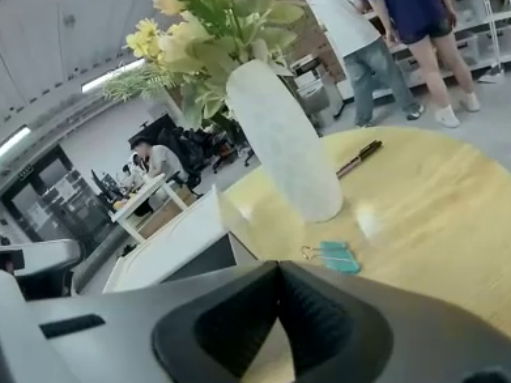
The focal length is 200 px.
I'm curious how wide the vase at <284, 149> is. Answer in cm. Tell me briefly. Just about 6.7 cm.
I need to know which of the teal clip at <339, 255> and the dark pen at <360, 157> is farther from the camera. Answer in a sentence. It would be the dark pen.
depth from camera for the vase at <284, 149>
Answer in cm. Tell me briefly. Close to 19.8 cm.
